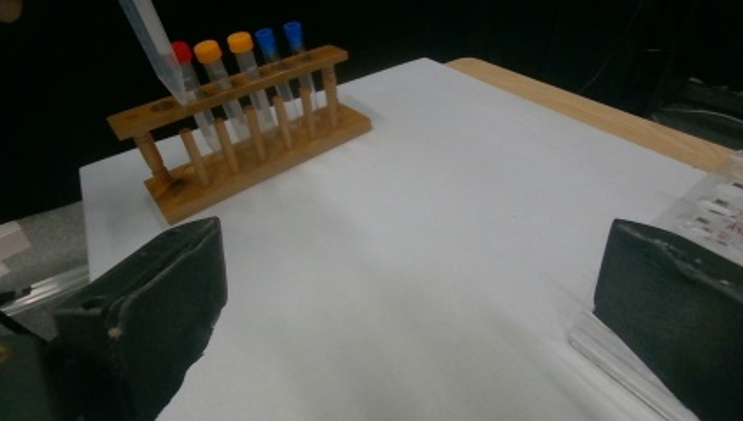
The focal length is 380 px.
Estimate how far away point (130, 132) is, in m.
0.31
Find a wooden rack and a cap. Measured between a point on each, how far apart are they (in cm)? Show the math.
Wooden rack: pixel (186, 188), depth: about 36.3 cm
Cap: pixel (207, 49), depth: about 32.6 cm
Difference in the image plane: about 12.2 cm
Depth difference = 36.3 - 32.6 = 3.7 cm
Total distance = sqrt(difference in the image plane^2 + depth difference^2) = sqrt(12.2^2 + 3.7^2) = 12.7 cm
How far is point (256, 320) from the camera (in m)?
0.26
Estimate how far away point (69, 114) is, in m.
0.94
